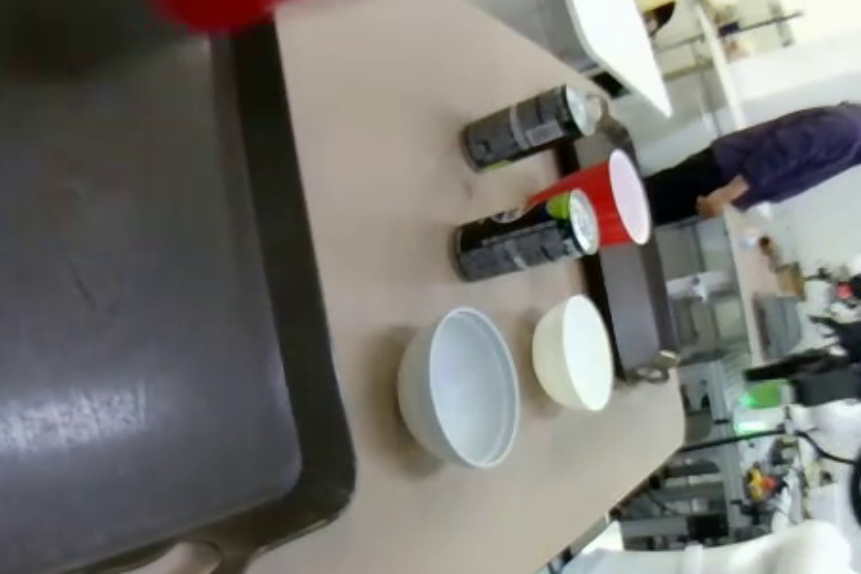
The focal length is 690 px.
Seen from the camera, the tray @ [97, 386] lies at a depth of 28.2 cm.
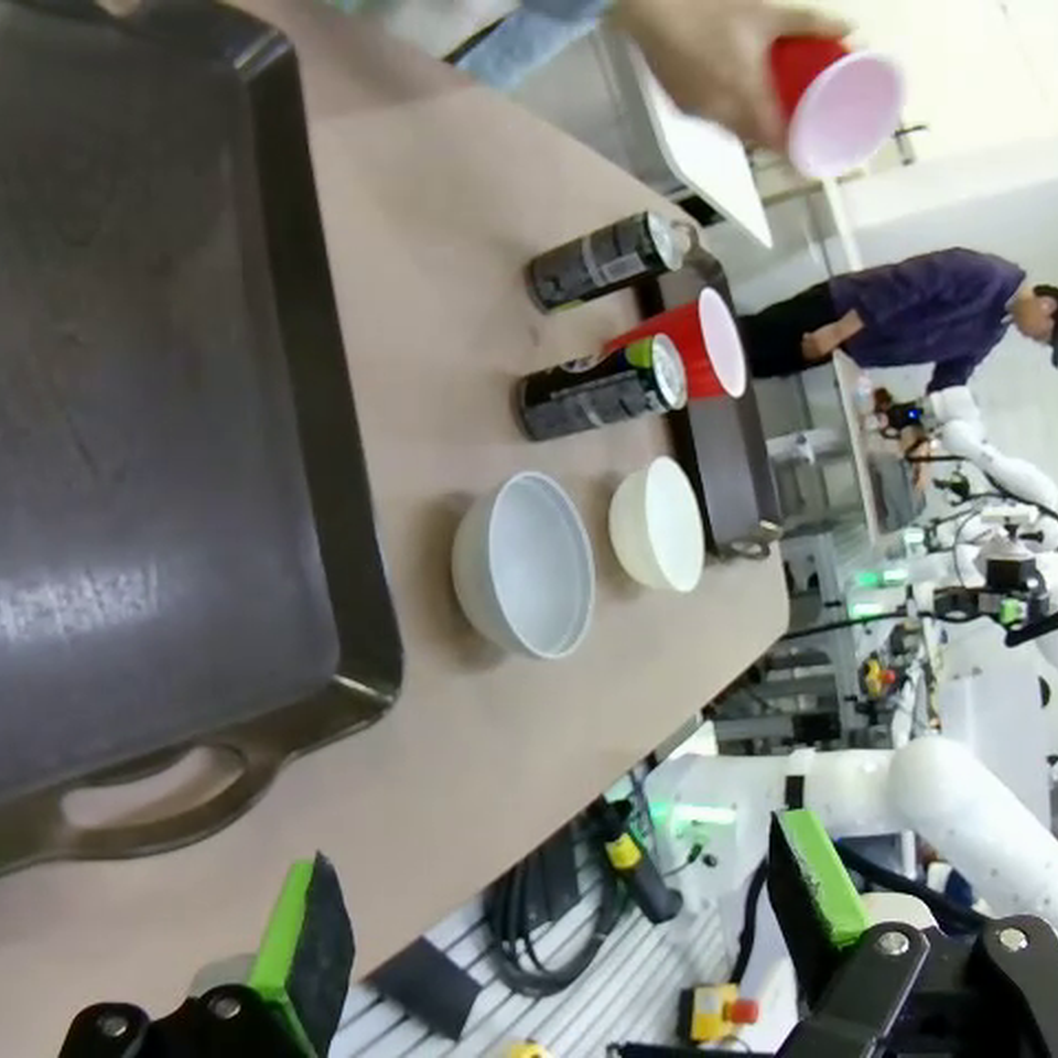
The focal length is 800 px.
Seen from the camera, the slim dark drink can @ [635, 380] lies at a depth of 51.3 cm.
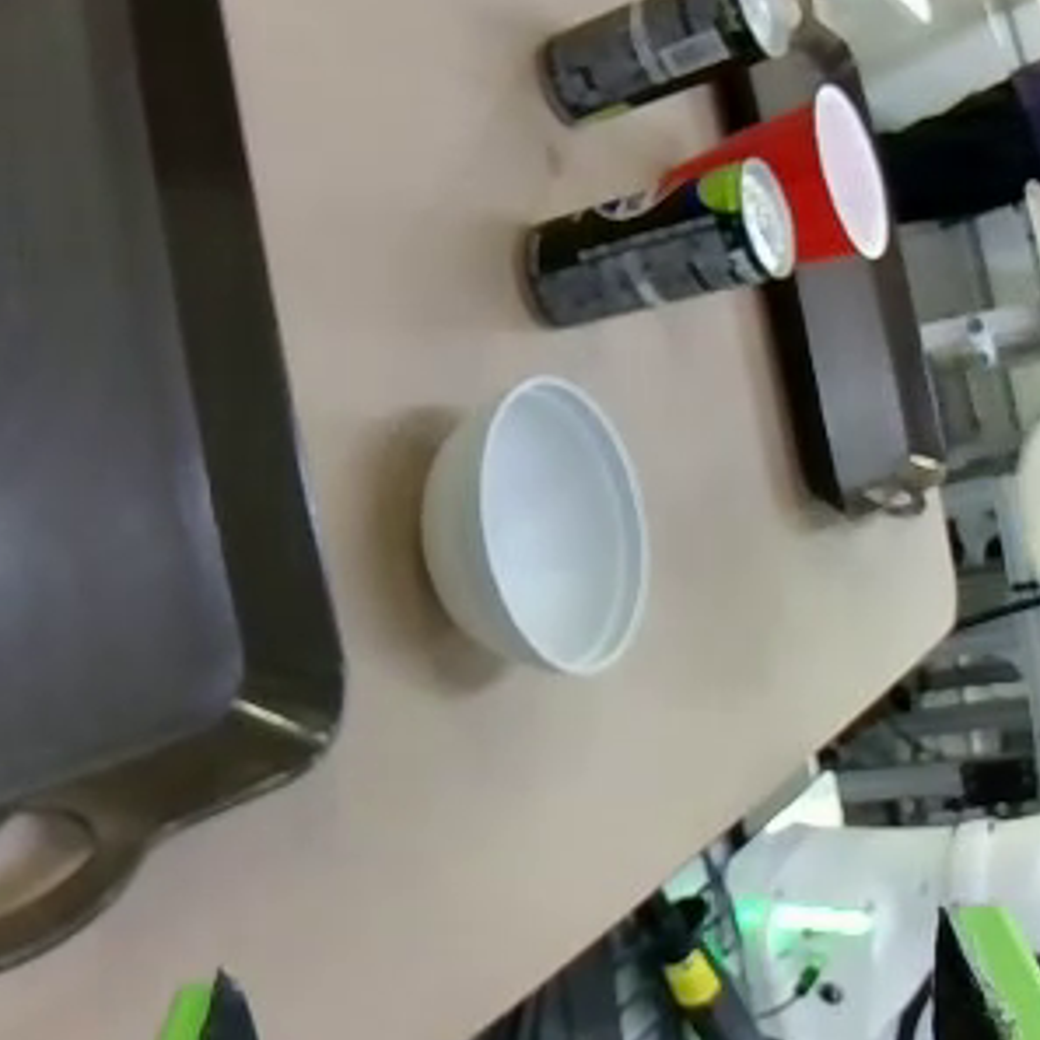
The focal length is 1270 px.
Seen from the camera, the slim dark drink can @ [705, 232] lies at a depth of 51.6 cm.
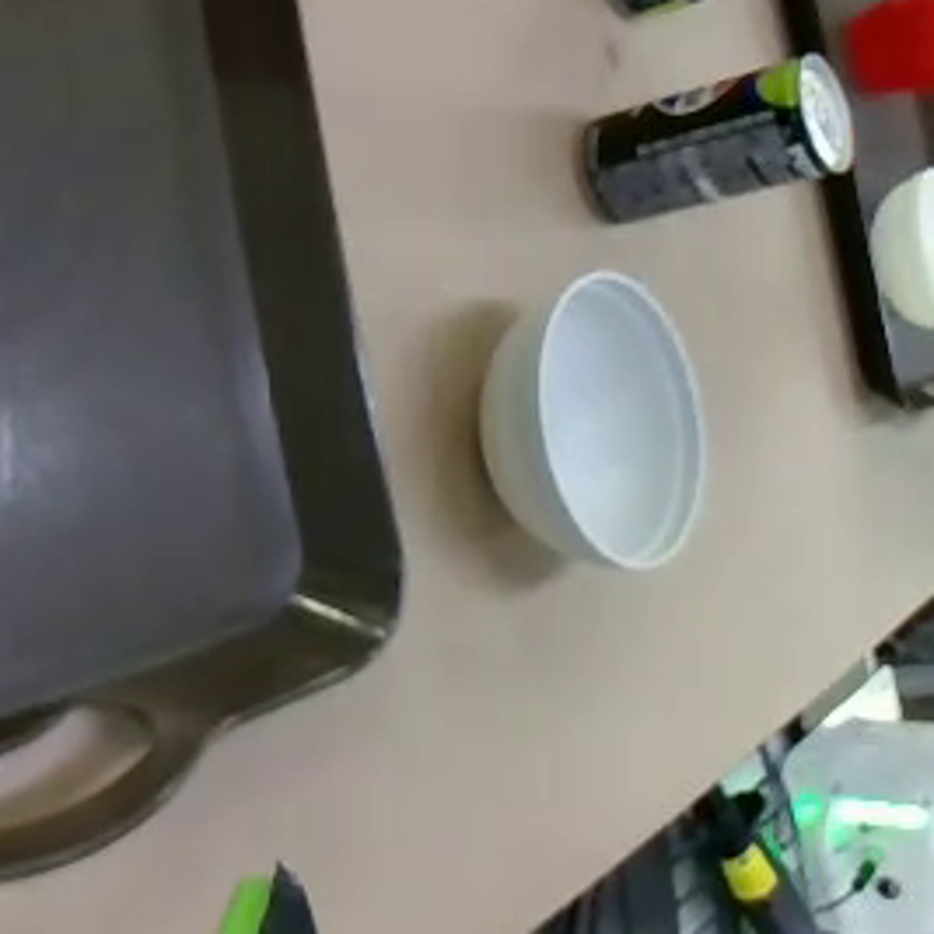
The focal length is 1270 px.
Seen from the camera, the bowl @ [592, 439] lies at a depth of 51.6 cm.
